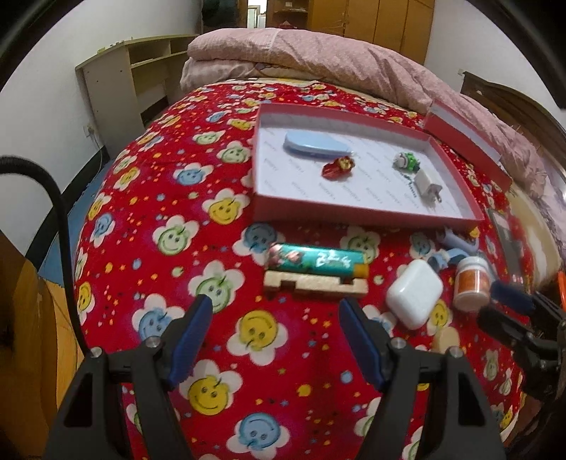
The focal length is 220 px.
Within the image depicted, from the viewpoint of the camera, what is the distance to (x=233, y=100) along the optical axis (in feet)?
1.166

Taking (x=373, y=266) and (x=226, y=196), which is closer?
(x=373, y=266)

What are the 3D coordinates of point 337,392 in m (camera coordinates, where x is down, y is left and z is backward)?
(0.103, -0.044, -0.118)

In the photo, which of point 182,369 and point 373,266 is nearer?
point 182,369

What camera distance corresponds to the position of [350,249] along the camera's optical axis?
0.174 meters

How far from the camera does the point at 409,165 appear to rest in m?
0.230

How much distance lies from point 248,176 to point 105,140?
1.441 meters

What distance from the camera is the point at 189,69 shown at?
56.2cm

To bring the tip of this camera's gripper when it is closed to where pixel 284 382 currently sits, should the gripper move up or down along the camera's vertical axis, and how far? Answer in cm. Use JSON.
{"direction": "down", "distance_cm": 5.8}

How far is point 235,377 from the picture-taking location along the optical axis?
12.2cm

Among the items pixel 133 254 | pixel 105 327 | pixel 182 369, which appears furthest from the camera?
pixel 133 254

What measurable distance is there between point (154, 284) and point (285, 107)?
0.832 feet

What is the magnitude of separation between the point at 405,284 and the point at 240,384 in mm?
138

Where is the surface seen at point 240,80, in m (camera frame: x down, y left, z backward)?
(-0.518, 0.108, -0.547)

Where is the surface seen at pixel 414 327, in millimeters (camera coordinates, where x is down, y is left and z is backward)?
(66, -107, -131)

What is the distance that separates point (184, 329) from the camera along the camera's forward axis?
83mm

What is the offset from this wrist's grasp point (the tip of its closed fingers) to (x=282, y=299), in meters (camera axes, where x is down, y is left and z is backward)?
(0.006, -0.006, -0.022)

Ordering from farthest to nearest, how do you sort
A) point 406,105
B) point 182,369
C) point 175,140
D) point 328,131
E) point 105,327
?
point 406,105
point 328,131
point 175,140
point 105,327
point 182,369

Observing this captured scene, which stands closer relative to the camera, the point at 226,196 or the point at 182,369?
the point at 182,369

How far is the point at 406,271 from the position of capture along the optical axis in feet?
0.493

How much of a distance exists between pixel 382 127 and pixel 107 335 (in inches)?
15.78

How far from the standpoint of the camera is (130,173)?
20.9cm

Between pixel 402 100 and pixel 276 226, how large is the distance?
2.541 feet

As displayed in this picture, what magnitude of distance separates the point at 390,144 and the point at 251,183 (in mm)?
229

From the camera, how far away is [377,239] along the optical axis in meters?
0.181

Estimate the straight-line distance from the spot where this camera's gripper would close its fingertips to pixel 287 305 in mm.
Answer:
24

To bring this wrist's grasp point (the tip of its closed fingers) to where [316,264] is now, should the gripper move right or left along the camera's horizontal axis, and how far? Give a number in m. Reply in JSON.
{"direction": "right", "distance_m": 0.031}
